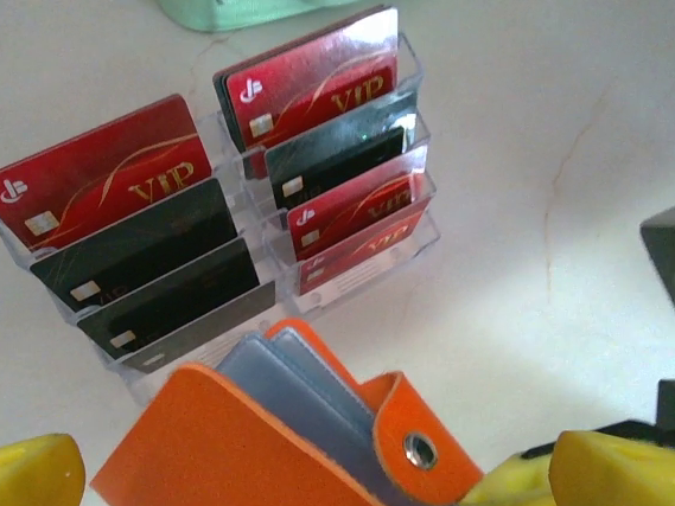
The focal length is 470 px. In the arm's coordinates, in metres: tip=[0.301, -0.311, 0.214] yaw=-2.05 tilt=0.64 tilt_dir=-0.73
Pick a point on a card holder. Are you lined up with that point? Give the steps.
Card holder: pixel (248, 462)
Going straight down, the gripper lands at: (306, 448)
Error right in the image: about -0.012 m
Error up in the image: about -0.004 m
Image right, in the arm's axes = (cos(yaw), sin(yaw)) = (cos(-2.05), sin(-2.05)) = (-0.461, -0.887)
Image up, in the arm's axes = (-sin(yaw), cos(yaw)) = (0.887, -0.461)
Move = error right * image right + error up * image up = -0.012 * (-0.461, -0.887) + (-0.004) * (0.887, -0.461) = (0.002, 0.012) m
Target = tip + move = (0.301, -0.311) + (0.002, 0.012) = (0.303, -0.299) m
Length of the move = sqrt(0.002^2 + 0.012^2) = 0.012 m
Lined up (within 0.02 m)? 0.012 < 0.02, so yes
